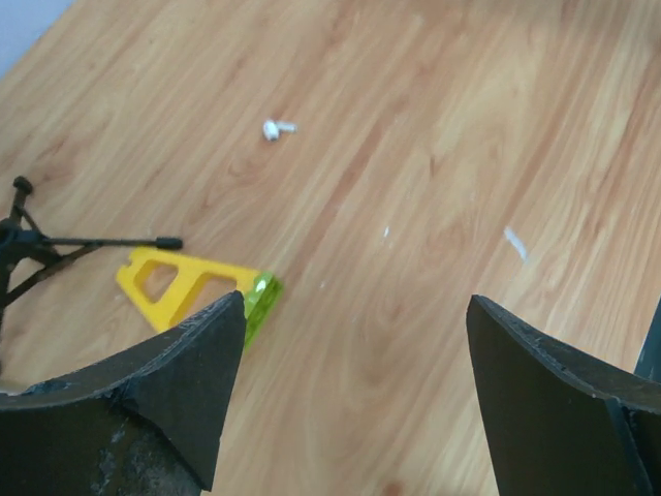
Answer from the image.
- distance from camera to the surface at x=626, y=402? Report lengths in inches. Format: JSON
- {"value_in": 2.5}
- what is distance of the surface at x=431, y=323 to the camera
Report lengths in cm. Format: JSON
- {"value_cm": 34.2}
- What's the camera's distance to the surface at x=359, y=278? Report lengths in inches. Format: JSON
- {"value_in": 14.4}
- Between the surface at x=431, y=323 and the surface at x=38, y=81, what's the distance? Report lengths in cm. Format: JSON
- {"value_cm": 51.1}
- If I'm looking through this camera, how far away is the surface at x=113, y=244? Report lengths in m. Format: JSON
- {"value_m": 0.393}
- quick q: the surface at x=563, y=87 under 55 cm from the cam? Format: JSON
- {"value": true}
